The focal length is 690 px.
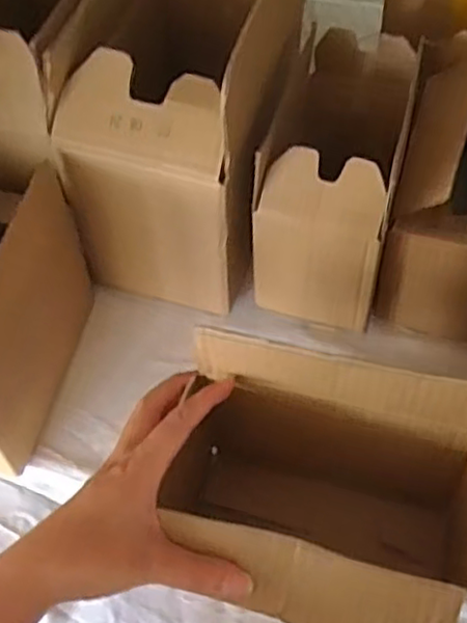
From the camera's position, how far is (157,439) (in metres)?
0.385

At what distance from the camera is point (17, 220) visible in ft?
1.473

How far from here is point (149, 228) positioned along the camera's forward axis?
53.5 centimetres

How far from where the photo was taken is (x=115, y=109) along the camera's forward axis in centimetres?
47.5

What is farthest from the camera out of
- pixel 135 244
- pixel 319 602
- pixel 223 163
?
pixel 135 244

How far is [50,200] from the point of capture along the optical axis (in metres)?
0.486

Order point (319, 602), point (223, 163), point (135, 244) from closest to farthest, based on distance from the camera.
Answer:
1. point (319, 602)
2. point (223, 163)
3. point (135, 244)

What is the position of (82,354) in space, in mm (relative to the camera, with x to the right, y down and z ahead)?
(-128, 37, 581)

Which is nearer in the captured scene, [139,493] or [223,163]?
[139,493]

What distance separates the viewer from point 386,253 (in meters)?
0.518

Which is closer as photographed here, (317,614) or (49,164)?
(317,614)

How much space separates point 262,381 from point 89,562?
147 mm

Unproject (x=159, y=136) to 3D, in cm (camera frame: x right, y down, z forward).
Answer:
(-5.0, -11.8, 47.2)

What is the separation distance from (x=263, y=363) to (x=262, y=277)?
0.513ft

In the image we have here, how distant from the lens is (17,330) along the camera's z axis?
47.6 cm

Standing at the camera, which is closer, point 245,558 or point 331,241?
point 245,558

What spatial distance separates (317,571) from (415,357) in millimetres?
262

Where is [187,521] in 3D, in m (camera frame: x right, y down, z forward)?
(-0.026, 0.117, 0.375)

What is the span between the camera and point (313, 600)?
357 millimetres

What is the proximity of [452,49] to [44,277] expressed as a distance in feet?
1.204

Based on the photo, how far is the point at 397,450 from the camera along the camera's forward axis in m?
0.470

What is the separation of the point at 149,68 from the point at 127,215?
21.7 cm

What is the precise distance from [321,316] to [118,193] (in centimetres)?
18.9
